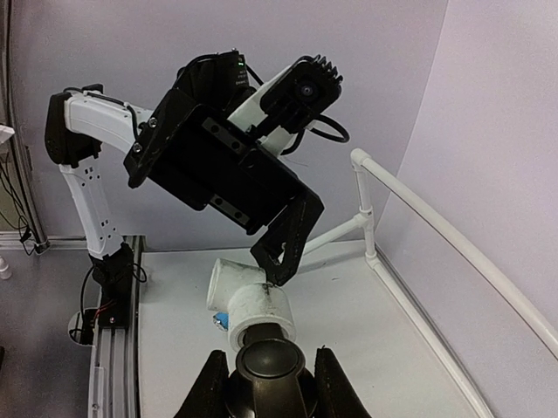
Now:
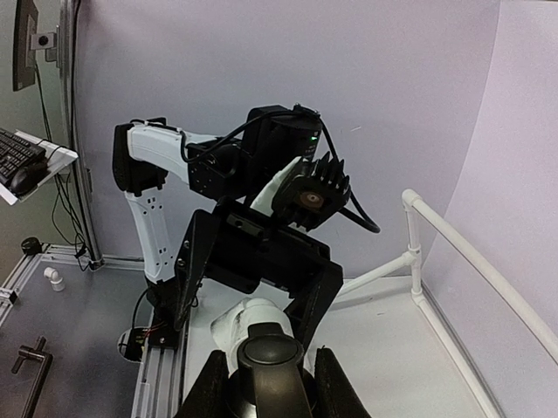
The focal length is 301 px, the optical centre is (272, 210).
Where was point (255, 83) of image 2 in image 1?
[195, 44]
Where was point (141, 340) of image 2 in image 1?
[93, 323]
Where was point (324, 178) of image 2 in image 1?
moved
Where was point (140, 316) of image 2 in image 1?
[87, 296]
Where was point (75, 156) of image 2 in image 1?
[12, 132]
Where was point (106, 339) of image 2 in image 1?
[56, 325]
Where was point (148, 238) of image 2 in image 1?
[87, 211]
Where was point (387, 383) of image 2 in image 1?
[347, 349]
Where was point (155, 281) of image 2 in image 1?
[100, 257]
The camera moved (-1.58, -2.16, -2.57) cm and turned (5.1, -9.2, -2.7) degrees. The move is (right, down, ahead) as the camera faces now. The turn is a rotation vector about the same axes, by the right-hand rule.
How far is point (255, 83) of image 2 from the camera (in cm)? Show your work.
In image 1: (195, 44)
Lens distortion: too large to triangulate
Estimated depth ≈ 62.2 cm
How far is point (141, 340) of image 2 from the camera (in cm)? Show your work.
In image 1: (93, 323)
Lens distortion: too large to triangulate
Estimated depth ≈ 59.8 cm
